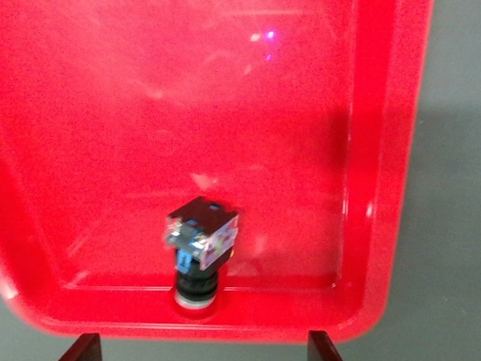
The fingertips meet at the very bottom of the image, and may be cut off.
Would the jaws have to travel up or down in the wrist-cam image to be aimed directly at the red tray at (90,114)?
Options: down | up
up
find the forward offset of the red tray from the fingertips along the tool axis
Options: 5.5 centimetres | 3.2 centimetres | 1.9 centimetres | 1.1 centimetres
5.5 centimetres
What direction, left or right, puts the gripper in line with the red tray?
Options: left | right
left
